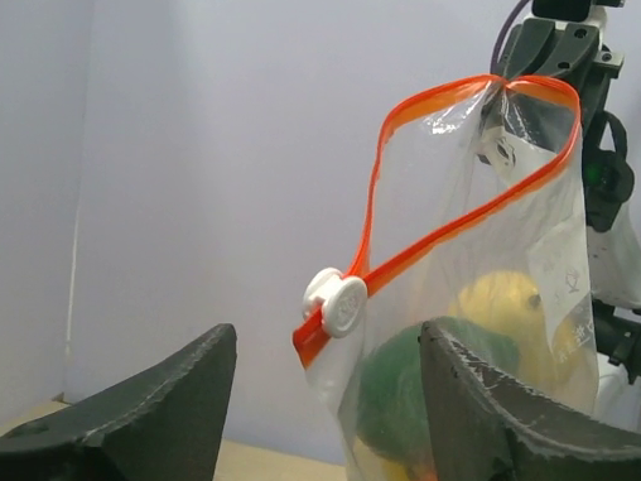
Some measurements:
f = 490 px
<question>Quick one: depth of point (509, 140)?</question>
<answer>24.4 cm</answer>
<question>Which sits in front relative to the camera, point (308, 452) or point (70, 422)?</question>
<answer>point (70, 422)</answer>
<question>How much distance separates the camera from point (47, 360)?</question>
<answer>91.7 cm</answer>
